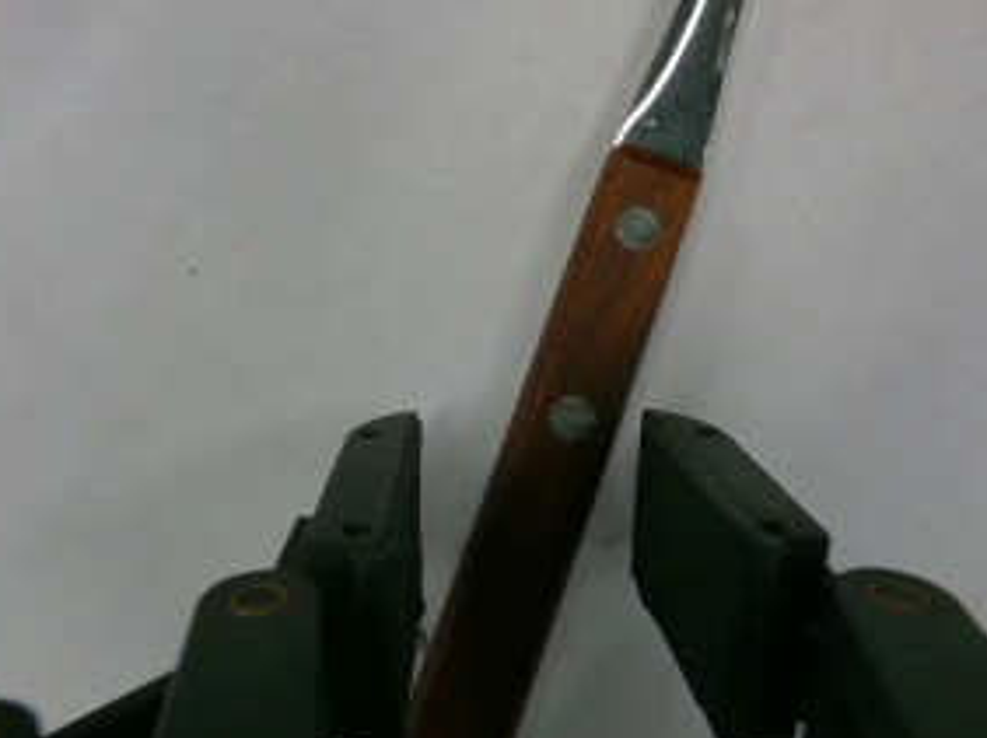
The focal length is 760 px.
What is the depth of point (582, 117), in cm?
11.0
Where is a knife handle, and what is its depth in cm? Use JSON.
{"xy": [477, 676], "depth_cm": 10.8}
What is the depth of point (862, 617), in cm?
6.3
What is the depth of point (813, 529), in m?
0.069
